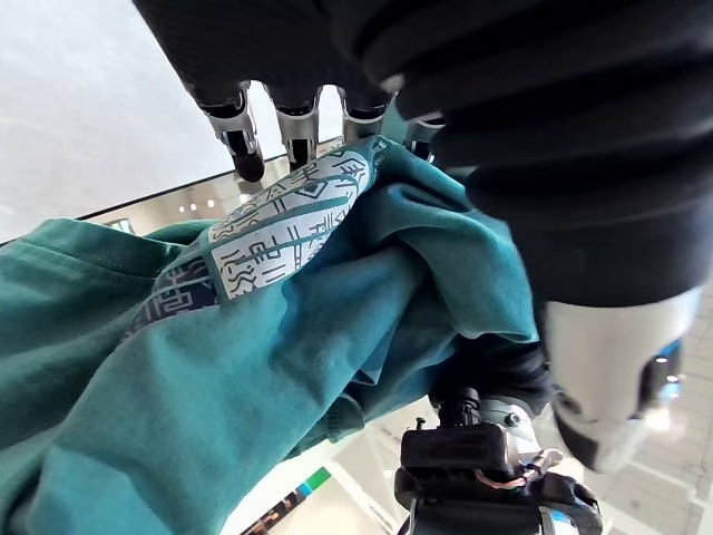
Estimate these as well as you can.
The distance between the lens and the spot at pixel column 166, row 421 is 0.06 m.
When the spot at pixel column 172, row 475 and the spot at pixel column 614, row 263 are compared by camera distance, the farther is the spot at pixel column 614, row 263.
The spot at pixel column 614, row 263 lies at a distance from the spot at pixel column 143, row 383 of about 0.11 m.
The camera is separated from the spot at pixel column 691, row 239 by 0.07 m.
